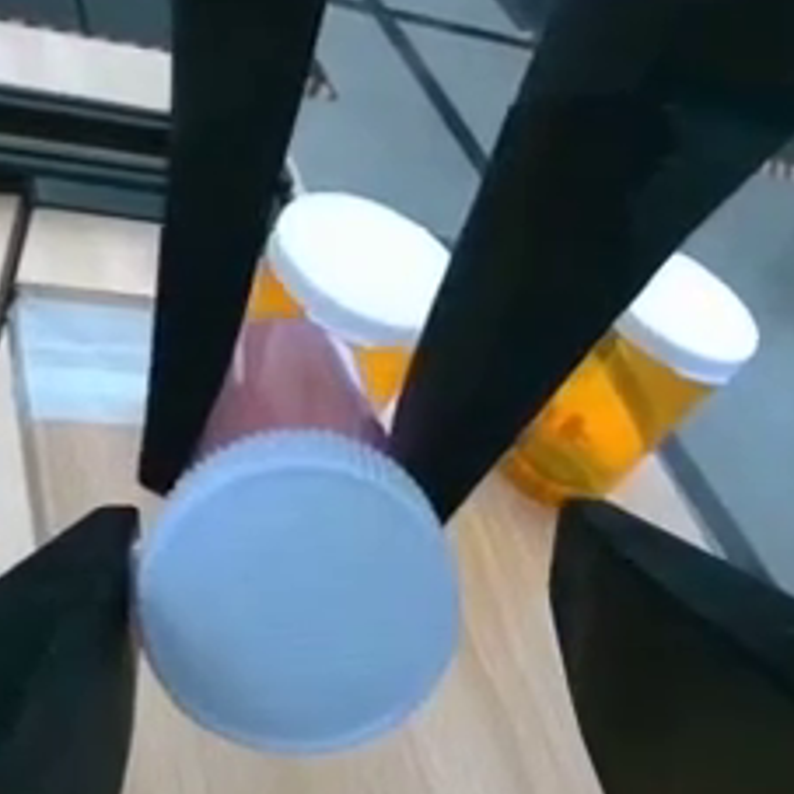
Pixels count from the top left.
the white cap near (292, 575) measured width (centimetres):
2.6
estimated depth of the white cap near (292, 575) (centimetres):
9.3
